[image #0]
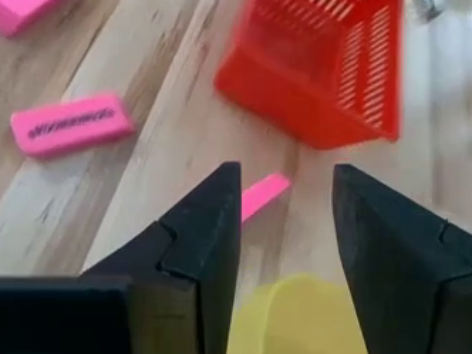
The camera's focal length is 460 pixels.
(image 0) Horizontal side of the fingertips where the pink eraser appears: left
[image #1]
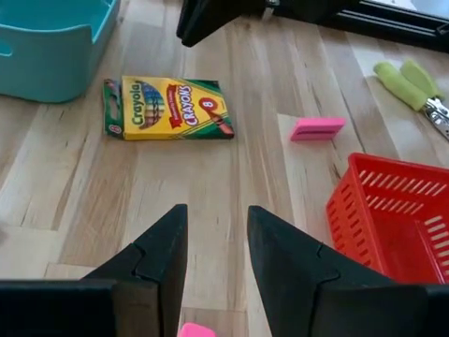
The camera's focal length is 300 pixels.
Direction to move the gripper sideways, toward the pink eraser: right.
